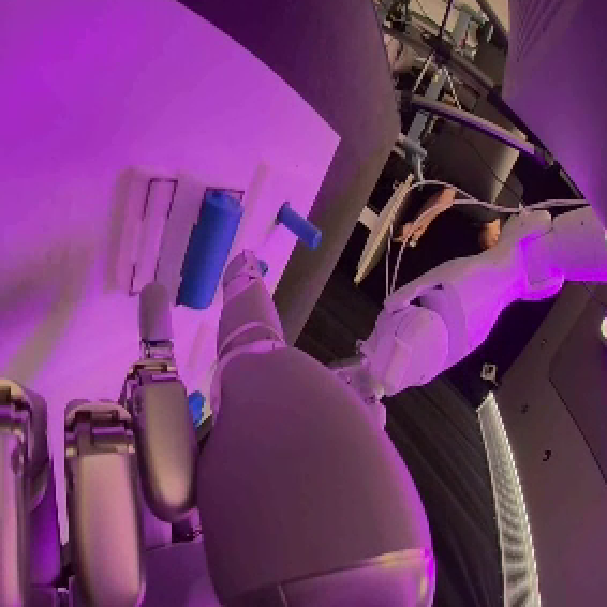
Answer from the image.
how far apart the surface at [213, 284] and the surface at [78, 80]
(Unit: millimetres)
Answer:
~120 mm
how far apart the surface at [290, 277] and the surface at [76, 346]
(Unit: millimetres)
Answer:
~352 mm
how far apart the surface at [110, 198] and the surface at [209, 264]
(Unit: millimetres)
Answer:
~67 mm
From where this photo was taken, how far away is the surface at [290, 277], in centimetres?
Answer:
The surface at [290, 277] sits about 46 cm away.
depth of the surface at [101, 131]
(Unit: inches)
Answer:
4 in or so.
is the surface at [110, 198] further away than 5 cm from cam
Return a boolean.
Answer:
True
